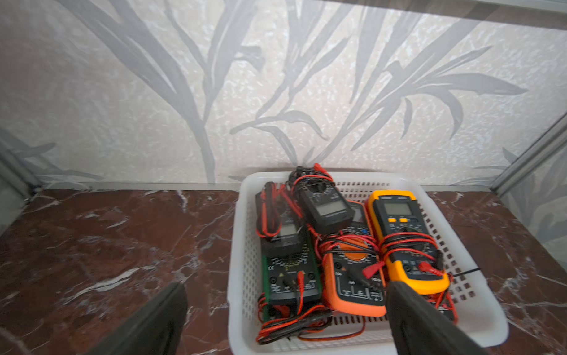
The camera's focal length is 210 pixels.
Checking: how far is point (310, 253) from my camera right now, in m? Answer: It's roughly 0.327 meters from the lens.
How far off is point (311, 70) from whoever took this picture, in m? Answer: Depth: 0.366 meters.
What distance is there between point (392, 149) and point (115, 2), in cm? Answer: The distance is about 56.4 centimeters.
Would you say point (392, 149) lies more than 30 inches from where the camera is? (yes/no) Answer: No.
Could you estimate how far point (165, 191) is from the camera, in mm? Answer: 477 millimeters or so.
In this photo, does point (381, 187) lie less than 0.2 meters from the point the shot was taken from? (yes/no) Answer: No.
